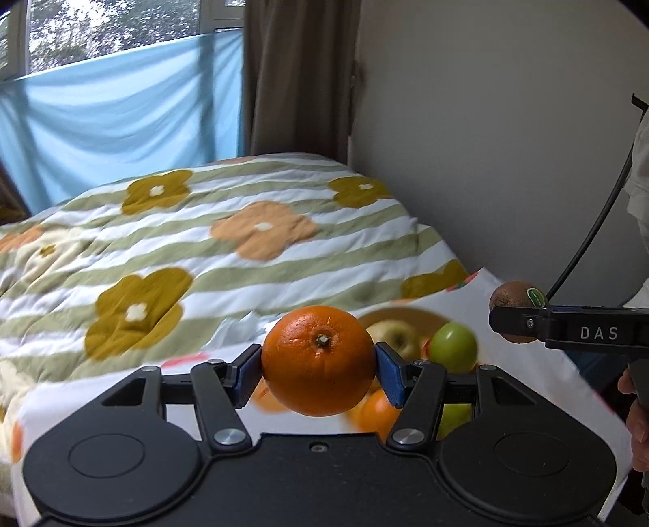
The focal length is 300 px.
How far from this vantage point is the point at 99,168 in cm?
106.6

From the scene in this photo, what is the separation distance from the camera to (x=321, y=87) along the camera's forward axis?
118.9 centimetres

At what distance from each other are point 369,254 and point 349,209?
0.735ft

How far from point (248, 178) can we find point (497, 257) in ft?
2.89

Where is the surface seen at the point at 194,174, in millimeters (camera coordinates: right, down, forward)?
(-454, -387, 989)

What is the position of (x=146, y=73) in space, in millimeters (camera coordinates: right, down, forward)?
(-756, -907, 924)

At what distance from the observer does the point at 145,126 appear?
108.0 centimetres

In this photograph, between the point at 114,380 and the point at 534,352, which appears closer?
the point at 114,380

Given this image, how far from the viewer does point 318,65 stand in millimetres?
1112

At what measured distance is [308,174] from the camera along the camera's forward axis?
1.09 meters

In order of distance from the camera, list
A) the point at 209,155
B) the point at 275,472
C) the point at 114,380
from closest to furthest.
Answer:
the point at 275,472
the point at 114,380
the point at 209,155

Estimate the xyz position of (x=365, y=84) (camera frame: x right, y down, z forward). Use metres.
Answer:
(0.204, -0.872, 1.126)

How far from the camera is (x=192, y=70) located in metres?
1.03

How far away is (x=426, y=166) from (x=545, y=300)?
96.1 centimetres

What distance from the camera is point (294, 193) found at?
970 mm

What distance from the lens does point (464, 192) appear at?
0.90 meters

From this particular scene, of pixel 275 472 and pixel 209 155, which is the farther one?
pixel 209 155

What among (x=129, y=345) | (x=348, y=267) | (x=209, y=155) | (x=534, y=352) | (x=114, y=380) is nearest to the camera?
(x=114, y=380)

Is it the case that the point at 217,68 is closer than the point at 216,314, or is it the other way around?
the point at 216,314

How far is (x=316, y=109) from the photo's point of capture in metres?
1.26

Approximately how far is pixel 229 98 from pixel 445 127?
3.217 feet

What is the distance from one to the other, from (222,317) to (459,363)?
1.463ft

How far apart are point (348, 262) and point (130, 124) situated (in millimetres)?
1172
